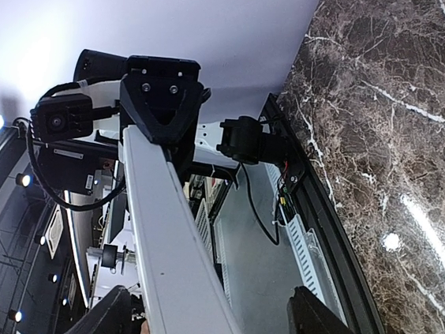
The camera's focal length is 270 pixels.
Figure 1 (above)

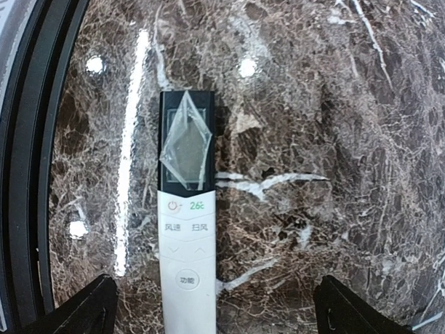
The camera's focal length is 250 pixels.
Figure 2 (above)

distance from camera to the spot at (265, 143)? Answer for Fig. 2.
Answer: 14.9 centimeters
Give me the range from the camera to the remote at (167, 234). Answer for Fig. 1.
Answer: 9.6 centimeters
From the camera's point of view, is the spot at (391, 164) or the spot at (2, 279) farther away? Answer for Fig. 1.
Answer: The spot at (2, 279)
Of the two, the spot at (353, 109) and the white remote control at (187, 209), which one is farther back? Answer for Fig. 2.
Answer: The spot at (353, 109)
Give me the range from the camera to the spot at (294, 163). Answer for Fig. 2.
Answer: 15.0 centimeters
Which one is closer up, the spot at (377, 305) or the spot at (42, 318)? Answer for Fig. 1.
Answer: The spot at (377, 305)
